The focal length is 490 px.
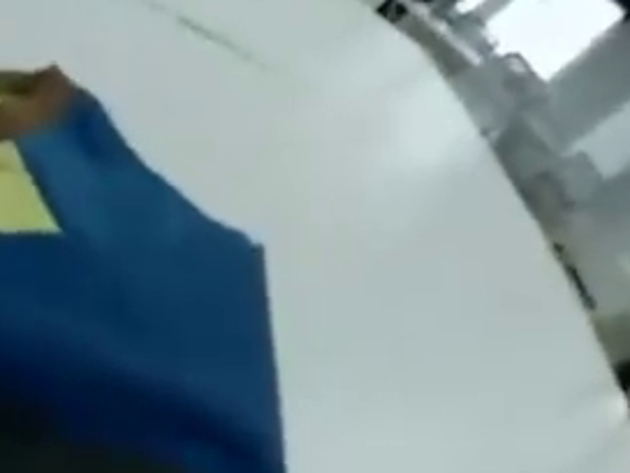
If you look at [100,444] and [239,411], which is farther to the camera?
[239,411]

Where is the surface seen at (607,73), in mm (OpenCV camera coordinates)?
(2441, -1517, 3531)

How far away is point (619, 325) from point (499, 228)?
1.650 metres

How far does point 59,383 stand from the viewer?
111 millimetres

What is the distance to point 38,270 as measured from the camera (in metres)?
0.129

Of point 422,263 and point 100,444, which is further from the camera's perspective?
point 422,263

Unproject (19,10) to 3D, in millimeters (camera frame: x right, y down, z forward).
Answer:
(-156, -127, 208)

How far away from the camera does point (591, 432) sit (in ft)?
1.120

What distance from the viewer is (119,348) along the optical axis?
0.427 ft

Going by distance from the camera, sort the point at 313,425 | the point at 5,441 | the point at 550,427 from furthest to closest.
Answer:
the point at 550,427, the point at 313,425, the point at 5,441

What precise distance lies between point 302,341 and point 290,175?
0.363 ft

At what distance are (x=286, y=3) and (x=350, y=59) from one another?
10.0 centimetres

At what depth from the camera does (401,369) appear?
22.1cm

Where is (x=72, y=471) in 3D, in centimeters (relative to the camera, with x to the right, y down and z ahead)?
(-6.0, 5.4, 9.9)

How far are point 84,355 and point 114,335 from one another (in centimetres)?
1.3

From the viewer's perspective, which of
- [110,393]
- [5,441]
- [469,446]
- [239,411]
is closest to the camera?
[5,441]

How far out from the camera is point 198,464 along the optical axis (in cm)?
12.2

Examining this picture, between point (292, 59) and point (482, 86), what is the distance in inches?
83.47

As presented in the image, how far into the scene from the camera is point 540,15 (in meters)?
5.256

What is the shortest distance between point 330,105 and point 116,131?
8.91 inches

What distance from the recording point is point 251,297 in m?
0.182

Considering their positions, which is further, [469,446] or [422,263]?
[422,263]

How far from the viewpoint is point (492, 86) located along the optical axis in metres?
2.268
